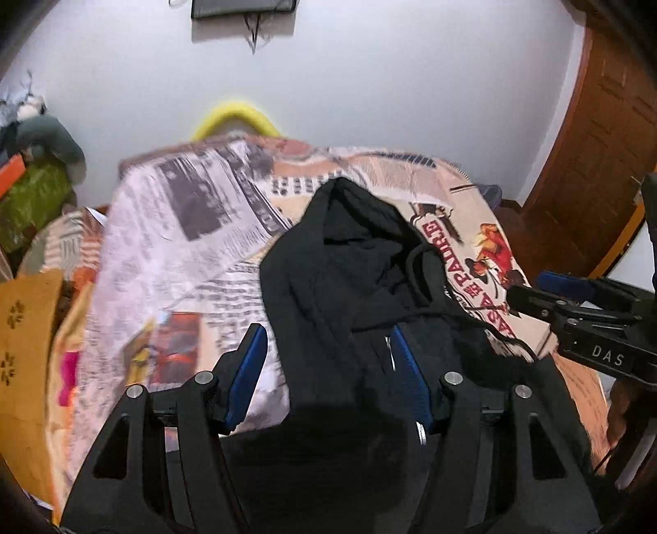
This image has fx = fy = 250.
Q: Where in the image can you see the black hooded jacket?
A: (349,271)
Q: Point to a printed blanket.
A: (173,263)
Q: How far is pixel (292,305) located from pixel (248,456) in centimetres?
A: 15.2 cm
Q: distance camera pixel (346,58)
[centimetres]
A: 79.1 cm
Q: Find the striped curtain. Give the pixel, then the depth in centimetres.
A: I can't tell, because I don't see any striped curtain.
